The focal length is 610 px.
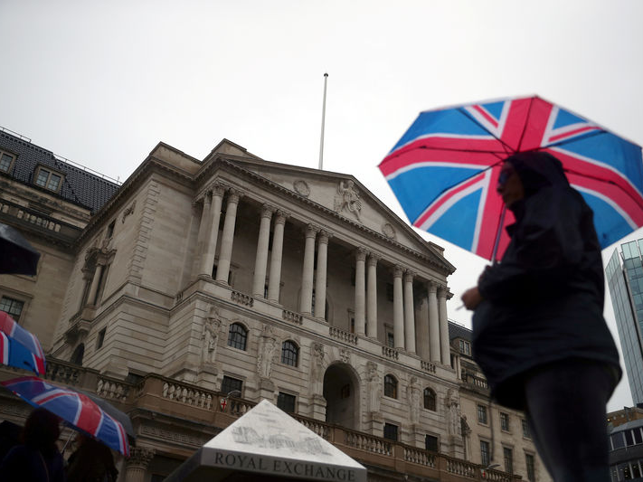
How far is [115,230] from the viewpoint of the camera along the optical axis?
4184 cm

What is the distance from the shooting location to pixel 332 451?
409 inches

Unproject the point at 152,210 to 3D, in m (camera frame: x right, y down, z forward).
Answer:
(-10.44, -1.90, 37.85)

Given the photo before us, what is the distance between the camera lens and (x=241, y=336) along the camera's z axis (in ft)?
113

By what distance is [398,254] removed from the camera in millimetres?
45504

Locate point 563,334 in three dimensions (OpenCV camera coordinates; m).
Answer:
(1.28, 0.49, 3.20)

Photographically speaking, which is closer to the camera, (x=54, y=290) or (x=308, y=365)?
(x=308, y=365)

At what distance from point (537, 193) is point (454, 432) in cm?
4019

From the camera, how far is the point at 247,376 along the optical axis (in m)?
33.4

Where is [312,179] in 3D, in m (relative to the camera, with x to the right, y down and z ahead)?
(-0.63, -4.34, 43.00)

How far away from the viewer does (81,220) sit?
5246 centimetres

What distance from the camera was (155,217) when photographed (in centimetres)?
3775

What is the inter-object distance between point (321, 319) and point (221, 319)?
285 inches

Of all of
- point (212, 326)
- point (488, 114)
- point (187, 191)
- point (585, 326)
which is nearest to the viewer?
point (585, 326)

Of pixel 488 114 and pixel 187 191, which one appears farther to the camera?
pixel 187 191

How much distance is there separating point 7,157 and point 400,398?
1497 inches

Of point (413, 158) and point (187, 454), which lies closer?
point (413, 158)

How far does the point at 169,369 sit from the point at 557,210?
31.8 metres

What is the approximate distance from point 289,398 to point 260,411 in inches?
974

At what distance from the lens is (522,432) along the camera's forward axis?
5475cm

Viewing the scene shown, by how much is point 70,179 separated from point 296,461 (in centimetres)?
5295

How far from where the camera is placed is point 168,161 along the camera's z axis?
4034 centimetres

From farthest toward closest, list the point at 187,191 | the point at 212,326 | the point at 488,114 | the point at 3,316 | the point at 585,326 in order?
the point at 187,191 → the point at 212,326 → the point at 3,316 → the point at 488,114 → the point at 585,326
